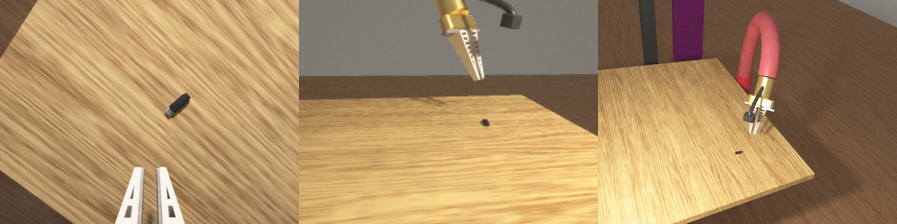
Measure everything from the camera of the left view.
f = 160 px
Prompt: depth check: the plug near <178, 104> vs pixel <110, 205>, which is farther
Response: pixel <110, 205>

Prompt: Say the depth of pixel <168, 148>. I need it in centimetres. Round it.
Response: 20 cm

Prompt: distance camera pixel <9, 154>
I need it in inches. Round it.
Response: 8 in

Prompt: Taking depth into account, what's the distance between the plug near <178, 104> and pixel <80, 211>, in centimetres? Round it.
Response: 20 cm

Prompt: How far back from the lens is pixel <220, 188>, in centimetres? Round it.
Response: 20 cm

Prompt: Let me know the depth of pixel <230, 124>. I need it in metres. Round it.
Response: 0.19 m

